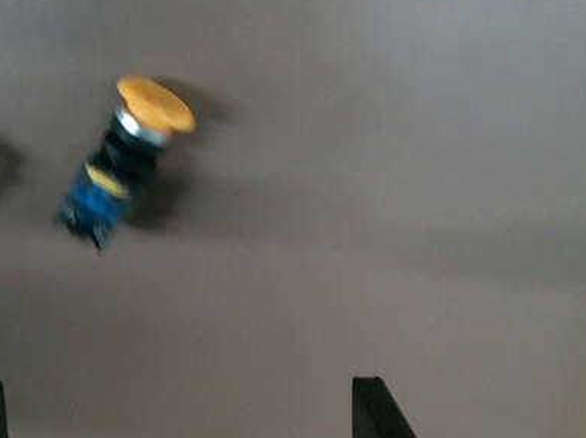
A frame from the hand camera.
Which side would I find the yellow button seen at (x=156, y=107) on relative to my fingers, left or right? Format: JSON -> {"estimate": "left"}
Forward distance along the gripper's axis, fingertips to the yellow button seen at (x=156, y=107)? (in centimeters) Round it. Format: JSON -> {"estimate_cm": 12}
